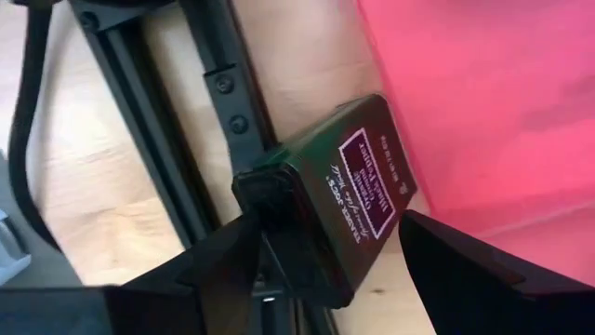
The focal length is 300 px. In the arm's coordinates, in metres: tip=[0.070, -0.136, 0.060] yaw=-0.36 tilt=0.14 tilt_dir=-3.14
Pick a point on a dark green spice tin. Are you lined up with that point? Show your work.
Dark green spice tin: pixel (349, 209)
Spot straight below the gripper: (327, 223)
Gap right in the image: about 0.008 m
Gap up in the image: about 0.003 m
Image right, in the arm's axes = (cos(yaw), sin(yaw)) = (cos(-0.36), sin(-0.36)) = (0.936, -0.352)
Image up, in the arm's axes = (-sin(yaw), cos(yaw)) = (0.352, 0.936)
Move = gap right * image right + gap up * image up = 0.008 * (0.936, -0.352) + 0.003 * (0.352, 0.936) = (0.009, 0.000) m
Target = tip + move = (0.070, -0.136) + (0.009, 0.000) = (0.079, -0.136) m
Length of the move = sqrt(0.009^2 + 0.000^2) = 0.009 m
Lined up (within 0.02 m)? 0.009 < 0.02, so yes
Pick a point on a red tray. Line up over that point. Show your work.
Red tray: pixel (483, 102)
Spot straight below the gripper: (327, 223)
Gap right in the image: about 0.077 m
Gap up in the image: about 0.031 m
Image right, in the arm's axes = (cos(yaw), sin(yaw)) = (cos(-0.36), sin(-0.36)) = (0.936, -0.352)
Image up, in the arm's axes = (-sin(yaw), cos(yaw)) = (0.352, 0.936)
Move = gap right * image right + gap up * image up = 0.077 * (0.936, -0.352) + 0.031 * (0.352, 0.936) = (0.083, 0.002) m
Target = tip + move = (0.070, -0.136) + (0.083, 0.002) = (0.153, -0.134) m
Length of the move = sqrt(0.083^2 + 0.002^2) = 0.083 m
Lined up already (within 0.02 m)? 0.083 >= 0.02, so no
